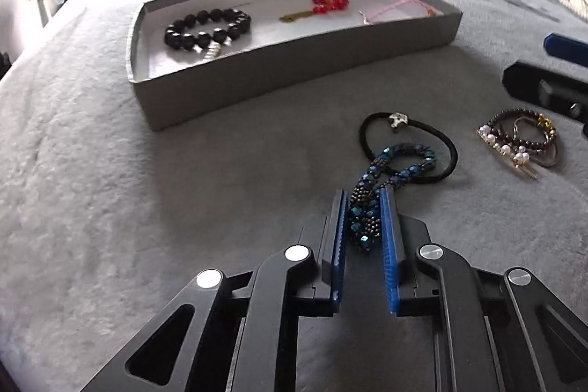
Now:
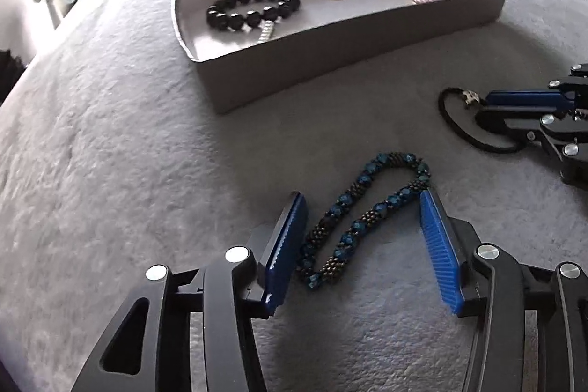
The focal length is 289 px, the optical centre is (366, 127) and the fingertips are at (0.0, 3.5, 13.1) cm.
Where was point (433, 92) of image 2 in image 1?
[358, 116]
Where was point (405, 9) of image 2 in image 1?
[352, 31]
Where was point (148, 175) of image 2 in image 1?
[91, 182]
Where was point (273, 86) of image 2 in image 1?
[204, 107]
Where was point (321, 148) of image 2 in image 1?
[233, 169]
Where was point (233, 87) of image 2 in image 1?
[170, 106]
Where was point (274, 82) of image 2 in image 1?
[205, 103]
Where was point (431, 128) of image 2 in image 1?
[345, 156]
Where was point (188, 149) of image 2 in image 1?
[126, 161]
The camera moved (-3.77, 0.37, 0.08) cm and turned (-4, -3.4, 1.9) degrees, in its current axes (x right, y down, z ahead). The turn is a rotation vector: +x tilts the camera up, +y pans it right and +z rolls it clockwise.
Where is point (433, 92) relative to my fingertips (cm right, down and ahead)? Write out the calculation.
Match in image 1: (358, 116)
Lens distortion: small
Corrected for the turn = (358, 116) rotated by (4, 3.4, -1.9) degrees = (374, 96)
Parallax in x = 374 - 433 = -59 px
Pixels from centre = 374 - 366 = 8 px
Depth = (focal length * move right - pixels from centre * move ahead) / parallax = (289 * (-3.77) - 8 * 0.08) / (-59) = (-1089.53 - 0.64) / (-59) = -1090.17 / (-59) = 18.5 cm
Right of the camera = (x - centre x) * depth / focal length = (433 - 366) * 18.5 / 289 = 4.3 cm
Down from the camera = (y - centre y) * depth / focal length = (92 - 127) * 18.5 / 289 = -2.2 cm
Offset = (right, down, depth) - fingertips = (4.3, -2.2, 18.5) - (0.0, 3.5, 13.1) = (4.3, -5.7, 5.4) cm
Would closing now pinch that exact spot? no
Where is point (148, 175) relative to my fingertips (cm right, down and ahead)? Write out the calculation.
Match in image 1: (91, 182)
Lens distortion: too large to triangulate
Depth by eye: about 11.9 cm
Right of the camera: about -11.5 cm
Down from the camera: about 2.6 cm
Offset = (right, down, depth) - fingertips = (-11.5, 2.6, 11.9) - (0.0, 3.5, 13.1) = (-11.5, -0.9, -1.2) cm
Would closing now pinch that exact spot? no
